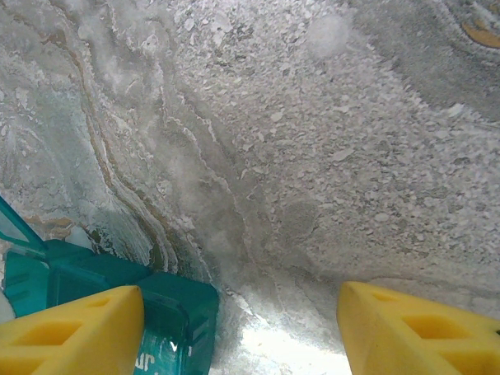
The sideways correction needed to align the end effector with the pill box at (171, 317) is 2 cm left.
